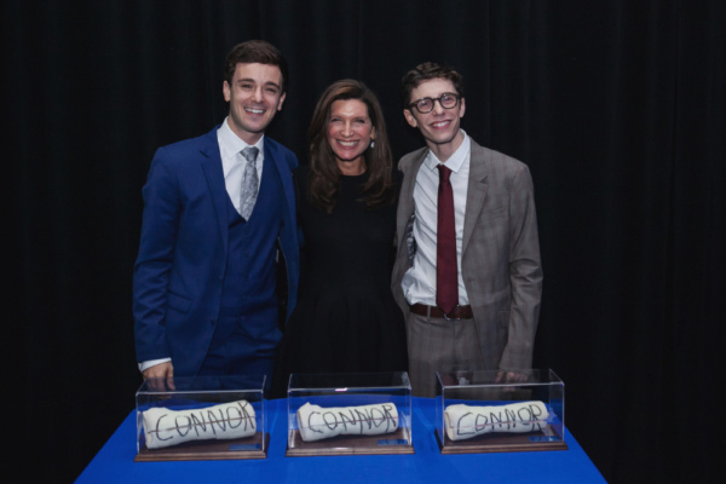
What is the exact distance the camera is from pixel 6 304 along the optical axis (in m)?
2.87

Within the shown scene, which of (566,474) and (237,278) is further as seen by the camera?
(237,278)

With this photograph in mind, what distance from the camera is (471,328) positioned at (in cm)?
211

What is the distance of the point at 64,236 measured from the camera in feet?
9.14

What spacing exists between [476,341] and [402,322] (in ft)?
0.95

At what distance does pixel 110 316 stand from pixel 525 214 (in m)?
2.09

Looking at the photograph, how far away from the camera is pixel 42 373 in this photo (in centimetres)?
287

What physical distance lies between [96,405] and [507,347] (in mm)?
2141

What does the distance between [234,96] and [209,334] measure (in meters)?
0.91

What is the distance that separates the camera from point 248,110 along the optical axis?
6.95ft

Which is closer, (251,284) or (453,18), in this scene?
(251,284)

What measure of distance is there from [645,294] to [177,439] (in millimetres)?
2527

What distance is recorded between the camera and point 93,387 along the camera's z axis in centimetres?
289

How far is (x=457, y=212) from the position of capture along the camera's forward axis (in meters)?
2.12

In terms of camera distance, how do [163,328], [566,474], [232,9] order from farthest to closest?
[232,9]
[163,328]
[566,474]

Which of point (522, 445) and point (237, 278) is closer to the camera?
point (522, 445)

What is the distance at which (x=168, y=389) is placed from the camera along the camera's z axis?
4.21 feet

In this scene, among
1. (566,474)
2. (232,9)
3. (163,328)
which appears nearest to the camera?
(566,474)

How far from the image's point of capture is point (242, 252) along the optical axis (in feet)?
6.79

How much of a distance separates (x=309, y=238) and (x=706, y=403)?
7.84 feet

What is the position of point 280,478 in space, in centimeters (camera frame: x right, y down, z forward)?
(-16, 47, 111)

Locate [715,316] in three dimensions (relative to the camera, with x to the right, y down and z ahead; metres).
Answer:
(1.86, 0.39, 2.95)

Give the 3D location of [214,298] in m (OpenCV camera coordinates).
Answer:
(-0.54, 0.20, 2.03)
